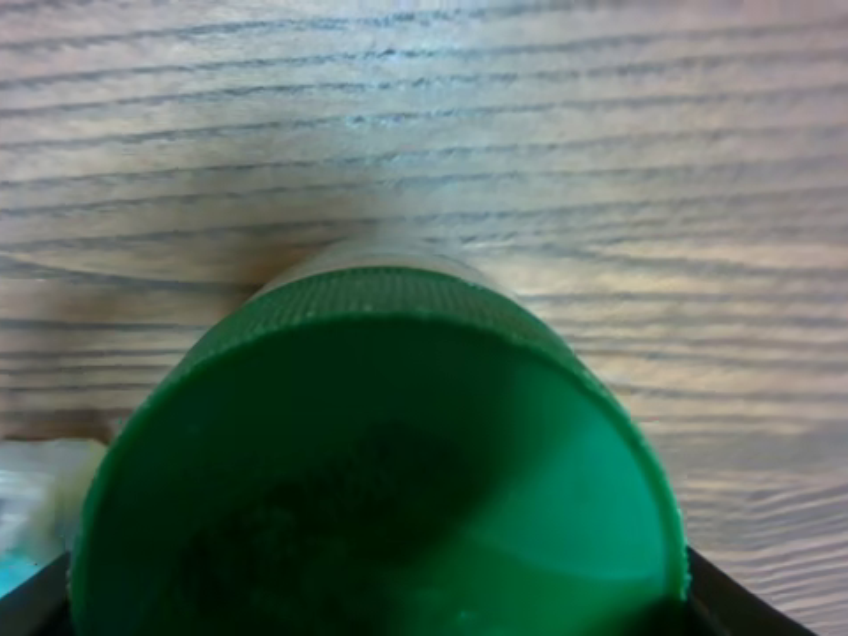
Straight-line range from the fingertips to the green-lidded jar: 36 mm.
